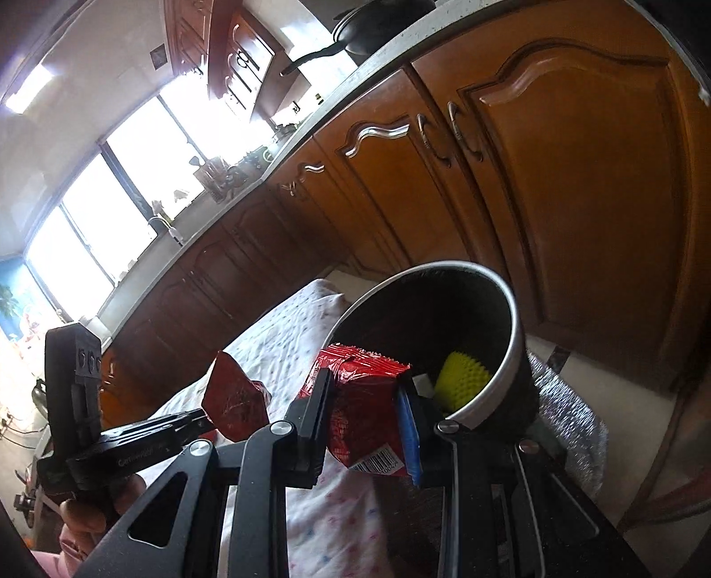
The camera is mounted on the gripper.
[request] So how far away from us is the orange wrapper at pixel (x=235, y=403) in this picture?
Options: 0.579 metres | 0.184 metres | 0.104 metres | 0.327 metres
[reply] 0.184 metres
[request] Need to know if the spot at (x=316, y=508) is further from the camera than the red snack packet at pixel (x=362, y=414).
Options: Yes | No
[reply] Yes
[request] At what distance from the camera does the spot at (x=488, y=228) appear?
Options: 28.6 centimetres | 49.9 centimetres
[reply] 49.9 centimetres
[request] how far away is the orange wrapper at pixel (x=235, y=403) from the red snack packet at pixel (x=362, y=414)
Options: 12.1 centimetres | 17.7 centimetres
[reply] 12.1 centimetres
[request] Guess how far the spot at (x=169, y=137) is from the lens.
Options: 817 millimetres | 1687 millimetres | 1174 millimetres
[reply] 1687 millimetres
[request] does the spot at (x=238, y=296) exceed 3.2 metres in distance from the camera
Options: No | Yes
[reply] No
